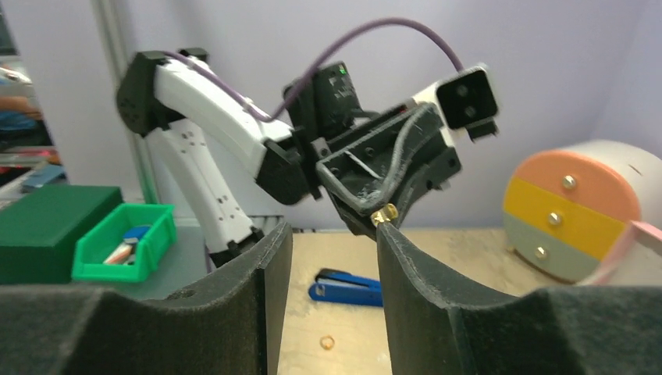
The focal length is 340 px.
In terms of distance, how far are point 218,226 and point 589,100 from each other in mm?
819

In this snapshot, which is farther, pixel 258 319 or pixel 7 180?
pixel 7 180

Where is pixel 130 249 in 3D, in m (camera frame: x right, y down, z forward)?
(-0.428, 0.117, 0.696)

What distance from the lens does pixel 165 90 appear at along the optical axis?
408 mm

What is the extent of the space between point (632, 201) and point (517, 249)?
0.754 feet

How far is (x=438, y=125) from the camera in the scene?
9.98 inches

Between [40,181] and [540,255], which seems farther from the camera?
[40,181]

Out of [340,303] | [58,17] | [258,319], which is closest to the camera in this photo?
[258,319]

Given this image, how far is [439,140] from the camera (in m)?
0.258

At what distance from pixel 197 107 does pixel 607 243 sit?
0.658m

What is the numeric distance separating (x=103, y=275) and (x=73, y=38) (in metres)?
0.506

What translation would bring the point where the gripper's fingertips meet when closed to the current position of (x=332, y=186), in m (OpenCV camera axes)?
(-0.002, -0.020, 0.073)

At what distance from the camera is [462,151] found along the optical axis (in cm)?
79.3

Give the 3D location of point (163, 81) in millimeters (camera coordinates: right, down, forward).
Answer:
(-208, -134, 403)

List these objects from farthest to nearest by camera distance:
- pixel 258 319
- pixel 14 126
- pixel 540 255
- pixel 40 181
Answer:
pixel 14 126, pixel 40 181, pixel 540 255, pixel 258 319

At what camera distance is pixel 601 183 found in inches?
21.48

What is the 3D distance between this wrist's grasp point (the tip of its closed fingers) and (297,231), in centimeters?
69.8

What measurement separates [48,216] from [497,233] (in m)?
0.969

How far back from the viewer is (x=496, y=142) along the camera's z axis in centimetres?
78.5

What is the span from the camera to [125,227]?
0.732 m

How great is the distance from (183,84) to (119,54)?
0.374 metres

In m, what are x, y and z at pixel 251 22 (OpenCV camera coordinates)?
(-0.165, -0.328, 0.648)

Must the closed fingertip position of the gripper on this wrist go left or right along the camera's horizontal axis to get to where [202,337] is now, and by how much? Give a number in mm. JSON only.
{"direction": "left", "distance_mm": 19}

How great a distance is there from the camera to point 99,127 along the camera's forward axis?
80.2cm

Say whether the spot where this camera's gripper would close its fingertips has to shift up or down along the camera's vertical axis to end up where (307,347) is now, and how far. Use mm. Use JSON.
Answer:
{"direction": "down", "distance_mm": 226}

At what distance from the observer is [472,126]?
10.90 inches

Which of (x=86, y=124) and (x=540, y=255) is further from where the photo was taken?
(x=86, y=124)
